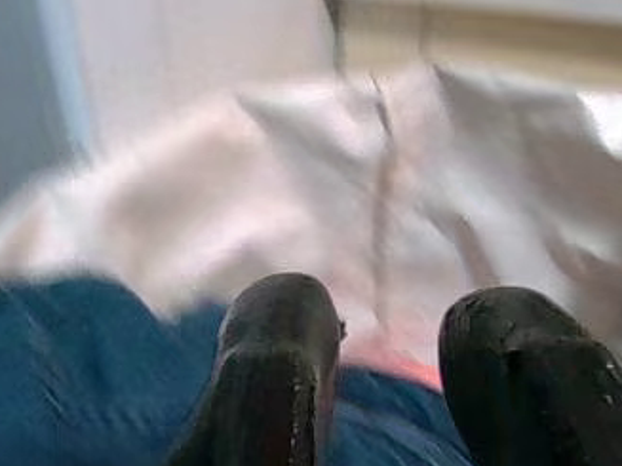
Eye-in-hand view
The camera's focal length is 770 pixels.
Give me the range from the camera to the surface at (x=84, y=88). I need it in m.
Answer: Roughly 0.320m from the viewpoint.
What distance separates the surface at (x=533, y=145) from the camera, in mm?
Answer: 378mm from the camera.
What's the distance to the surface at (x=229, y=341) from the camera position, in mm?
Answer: Around 86mm.
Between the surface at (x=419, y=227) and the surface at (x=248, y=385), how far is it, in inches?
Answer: About 13.6in, straight-line.
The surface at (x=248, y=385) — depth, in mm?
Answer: Maybe 70mm.
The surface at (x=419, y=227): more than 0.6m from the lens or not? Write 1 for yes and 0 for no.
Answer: 0
